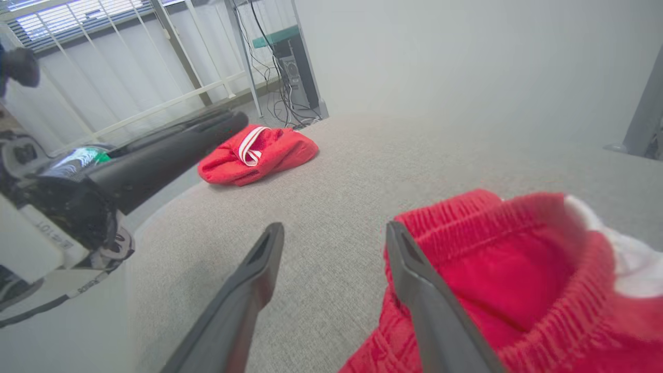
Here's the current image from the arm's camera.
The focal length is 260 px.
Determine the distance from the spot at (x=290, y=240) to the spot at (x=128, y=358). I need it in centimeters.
17.0 centimeters
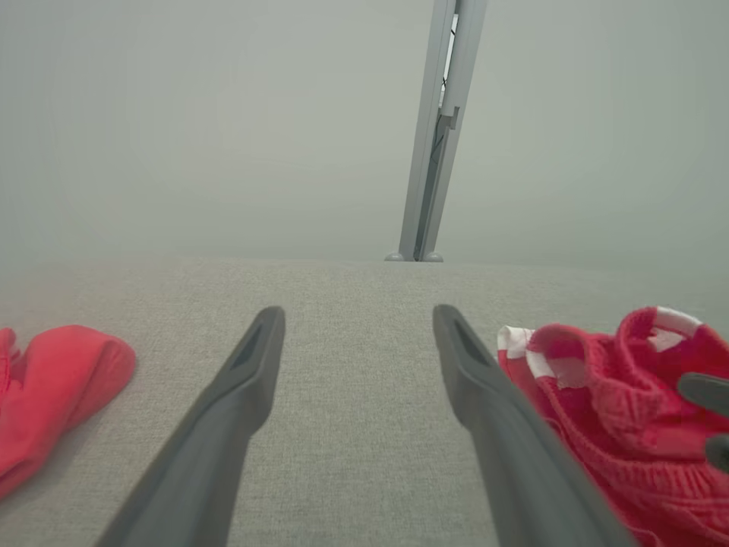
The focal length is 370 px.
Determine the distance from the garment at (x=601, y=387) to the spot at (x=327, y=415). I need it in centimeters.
14.4 centimeters
